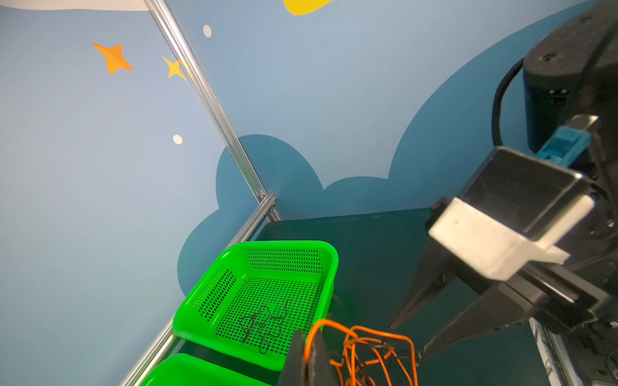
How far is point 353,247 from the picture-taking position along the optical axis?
0.587m

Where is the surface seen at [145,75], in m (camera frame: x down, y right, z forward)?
(-0.313, -0.396, 0.538)

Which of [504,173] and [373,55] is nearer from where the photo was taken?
[504,173]

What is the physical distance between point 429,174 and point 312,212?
1.329 ft

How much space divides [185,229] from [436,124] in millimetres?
705

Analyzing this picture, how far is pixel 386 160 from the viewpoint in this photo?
2.021 feet

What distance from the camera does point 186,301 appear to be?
1.707 feet

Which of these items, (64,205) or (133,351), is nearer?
(64,205)

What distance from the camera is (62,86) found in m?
0.415

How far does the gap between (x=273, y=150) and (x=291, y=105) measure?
15.7 centimetres

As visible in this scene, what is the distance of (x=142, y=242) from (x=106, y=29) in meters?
0.450

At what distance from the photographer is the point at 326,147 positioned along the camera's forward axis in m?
0.657

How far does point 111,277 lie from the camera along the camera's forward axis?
0.462 m

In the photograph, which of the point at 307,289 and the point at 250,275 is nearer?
the point at 307,289

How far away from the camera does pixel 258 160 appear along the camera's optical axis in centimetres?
77.1

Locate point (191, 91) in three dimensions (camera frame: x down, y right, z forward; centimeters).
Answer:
(-32.6, -33.5, 63.9)

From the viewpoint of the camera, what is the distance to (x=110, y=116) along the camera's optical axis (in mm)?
476
